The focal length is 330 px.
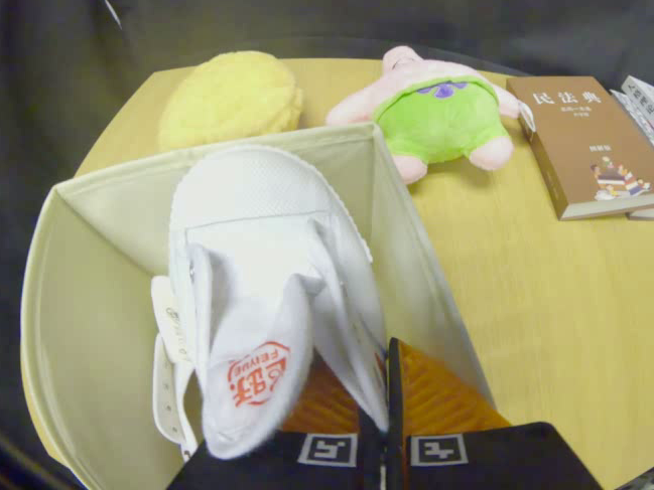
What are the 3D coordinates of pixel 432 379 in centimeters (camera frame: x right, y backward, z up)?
(3.6, -10.6, -5.7)

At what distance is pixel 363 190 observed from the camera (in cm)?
19.0

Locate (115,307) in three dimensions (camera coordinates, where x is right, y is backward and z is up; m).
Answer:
(-0.157, -0.200, -0.054)

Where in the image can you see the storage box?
[78,289]

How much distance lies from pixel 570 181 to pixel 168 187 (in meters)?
0.39

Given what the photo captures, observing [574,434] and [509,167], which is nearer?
[574,434]

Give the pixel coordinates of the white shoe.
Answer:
[259, 289]

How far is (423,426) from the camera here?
0.08 metres

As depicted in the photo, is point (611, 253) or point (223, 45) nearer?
point (611, 253)

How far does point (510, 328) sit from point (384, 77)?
13.55 inches

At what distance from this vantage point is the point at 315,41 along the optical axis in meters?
0.59

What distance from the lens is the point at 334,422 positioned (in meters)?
0.08

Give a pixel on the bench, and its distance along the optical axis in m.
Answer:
[592, 319], 0.257 m

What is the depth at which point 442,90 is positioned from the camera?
271mm

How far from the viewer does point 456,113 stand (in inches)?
10.54

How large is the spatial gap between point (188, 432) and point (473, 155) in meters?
0.37

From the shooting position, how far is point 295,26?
552 millimetres

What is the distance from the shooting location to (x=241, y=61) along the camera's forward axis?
0.31 metres

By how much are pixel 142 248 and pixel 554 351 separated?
0.37 m

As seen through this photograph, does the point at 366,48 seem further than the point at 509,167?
Yes
